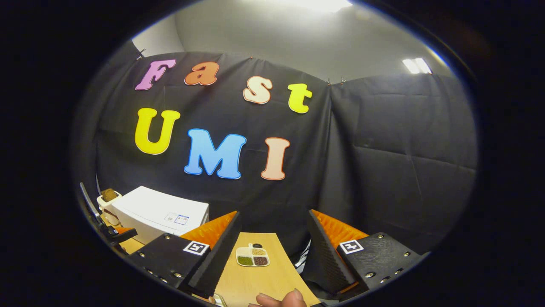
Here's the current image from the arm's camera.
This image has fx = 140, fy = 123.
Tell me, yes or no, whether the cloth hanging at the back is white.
No, it's black.

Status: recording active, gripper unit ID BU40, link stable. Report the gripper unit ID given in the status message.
BU40

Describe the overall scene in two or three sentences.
A fisheye view shows a two-jawed gripper with orange inner pads and black-and-white markers above a wooden table. On the table are a small light-coloured palette-like item with dark and green sections and, to the left, a white box-shaped object. Behind it hangs a black cloth with large colourful letters, and fingertips show at the bottom edge.

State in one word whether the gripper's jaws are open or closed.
Open

How far is the dish at pixel 252,257 from the spot at 165,160, in centimeters?
71.4 cm.

